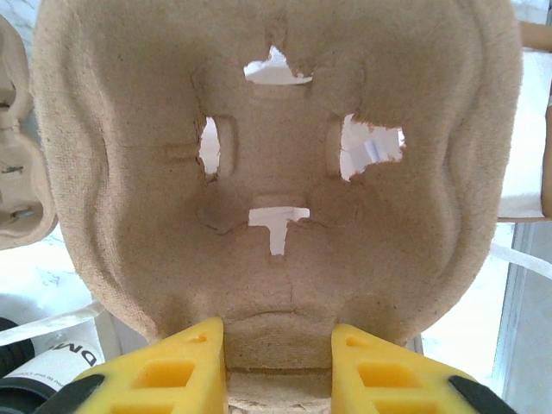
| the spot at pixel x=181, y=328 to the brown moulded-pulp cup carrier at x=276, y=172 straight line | 59 millimeters |
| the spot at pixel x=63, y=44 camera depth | 73 millimeters |
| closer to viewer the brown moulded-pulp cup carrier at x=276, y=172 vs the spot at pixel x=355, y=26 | the spot at pixel x=355, y=26 |
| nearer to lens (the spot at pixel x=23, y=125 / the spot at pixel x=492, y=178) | the spot at pixel x=492, y=178 |
